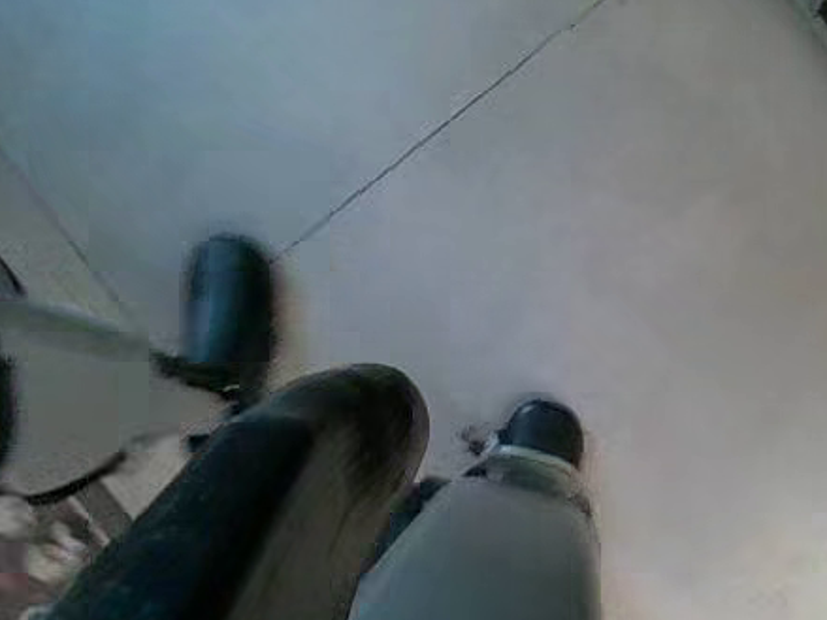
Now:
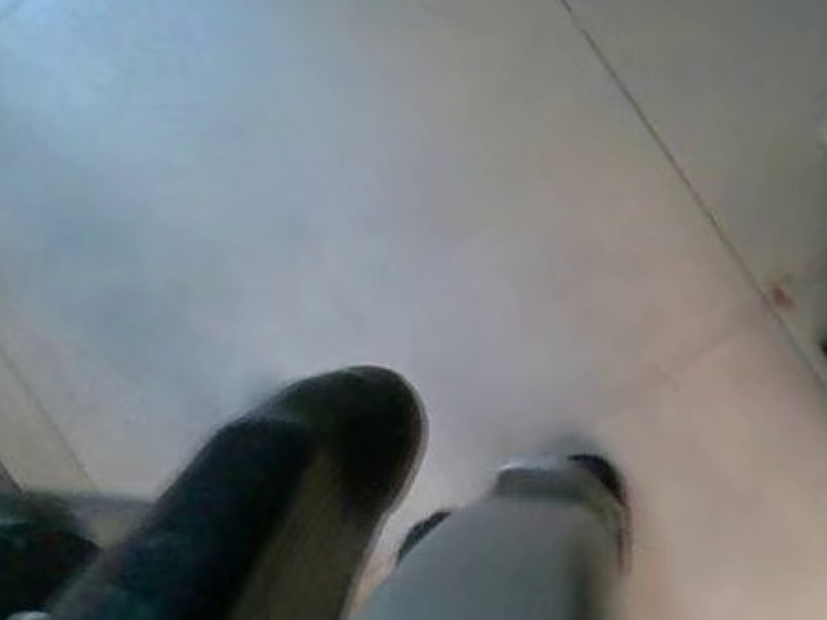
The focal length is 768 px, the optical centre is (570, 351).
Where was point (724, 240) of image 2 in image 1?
out of view
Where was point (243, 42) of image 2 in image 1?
out of view
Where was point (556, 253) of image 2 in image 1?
out of view
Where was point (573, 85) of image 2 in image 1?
out of view
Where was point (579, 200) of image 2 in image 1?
out of view
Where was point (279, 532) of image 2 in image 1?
on the gripper
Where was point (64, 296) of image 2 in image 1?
out of view
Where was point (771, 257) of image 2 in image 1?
out of view
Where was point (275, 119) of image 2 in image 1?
out of view
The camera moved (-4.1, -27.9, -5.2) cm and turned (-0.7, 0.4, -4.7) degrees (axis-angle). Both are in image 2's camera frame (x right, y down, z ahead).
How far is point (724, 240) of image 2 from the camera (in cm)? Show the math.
Same point in image 1: out of view, so can't triangulate
Estimated depth ≈ 64.2 cm
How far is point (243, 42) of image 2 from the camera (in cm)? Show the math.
Same point in image 1: out of view, so can't triangulate
Estimated depth ≈ 62.1 cm
